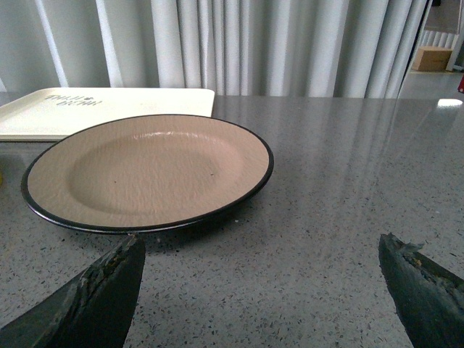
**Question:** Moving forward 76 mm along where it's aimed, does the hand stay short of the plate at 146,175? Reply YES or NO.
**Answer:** YES

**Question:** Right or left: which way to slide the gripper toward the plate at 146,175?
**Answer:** With respect to the fingers, the plate at 146,175 is located on the left.

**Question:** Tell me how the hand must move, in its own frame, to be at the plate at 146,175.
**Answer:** Measured from the fingertips in the gripper's frame, the plate at 146,175 lies 99 mm left, 80 mm down and 189 mm forward.

